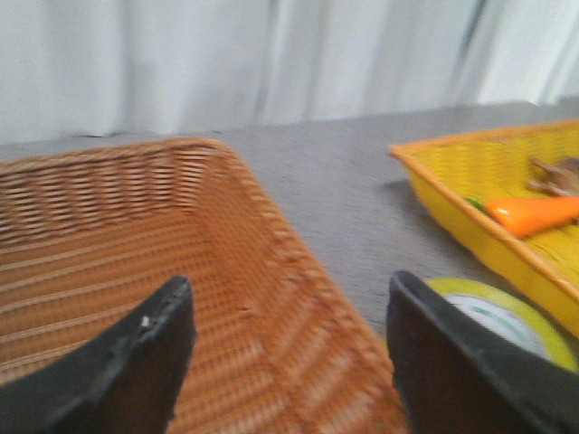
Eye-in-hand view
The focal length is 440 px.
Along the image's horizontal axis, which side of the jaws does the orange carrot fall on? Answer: right
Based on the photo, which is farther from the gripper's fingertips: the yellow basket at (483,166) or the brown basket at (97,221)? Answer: the yellow basket
